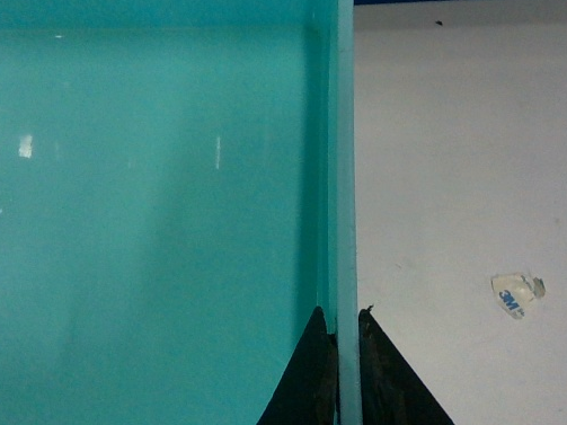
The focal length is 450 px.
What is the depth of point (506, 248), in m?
0.278
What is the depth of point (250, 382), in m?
0.177
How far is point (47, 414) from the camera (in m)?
0.181
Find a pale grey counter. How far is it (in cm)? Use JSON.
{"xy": [494, 140], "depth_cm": 31.6}
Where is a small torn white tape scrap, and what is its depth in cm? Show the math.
Location: (516, 293)
Edges: (504, 274), (531, 303)
Span in pixels = sqrt((531 - 504)^2 + (303 - 274)^2) = 40 px
Real span ≈ 2.2 cm
Depth = focal length * real span / span in pixels = 450 * 2.2 / 40 = 24.8 cm
